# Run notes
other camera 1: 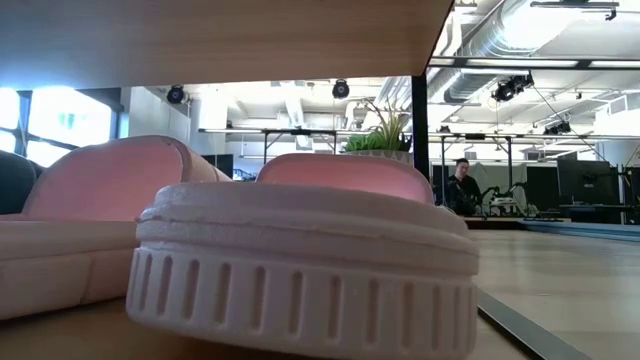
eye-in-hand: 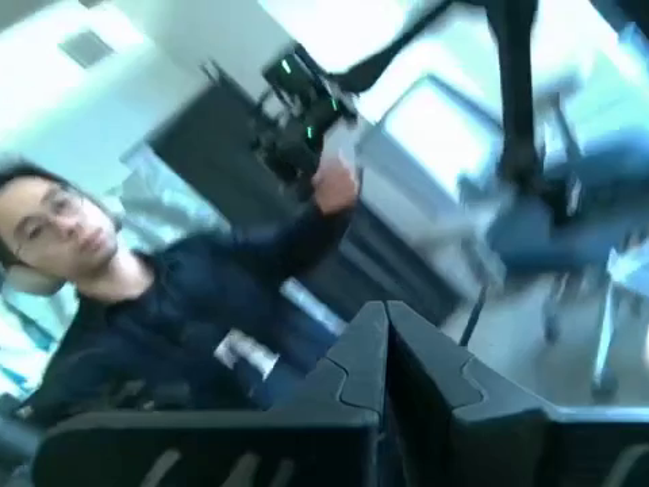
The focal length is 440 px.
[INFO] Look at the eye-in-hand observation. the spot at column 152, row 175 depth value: 2.14 m
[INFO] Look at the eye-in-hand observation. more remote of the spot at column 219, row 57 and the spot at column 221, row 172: The spot at column 219, row 57
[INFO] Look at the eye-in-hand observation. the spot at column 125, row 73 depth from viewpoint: 2.58 m
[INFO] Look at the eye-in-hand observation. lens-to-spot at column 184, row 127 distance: 2.15 m
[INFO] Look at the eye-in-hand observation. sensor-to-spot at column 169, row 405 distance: 0.71 m
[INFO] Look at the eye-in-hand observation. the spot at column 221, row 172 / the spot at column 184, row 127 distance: 0.28 m
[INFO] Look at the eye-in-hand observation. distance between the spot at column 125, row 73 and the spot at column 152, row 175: 0.86 m
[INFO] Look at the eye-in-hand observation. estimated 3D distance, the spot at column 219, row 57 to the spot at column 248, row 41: 0.22 m
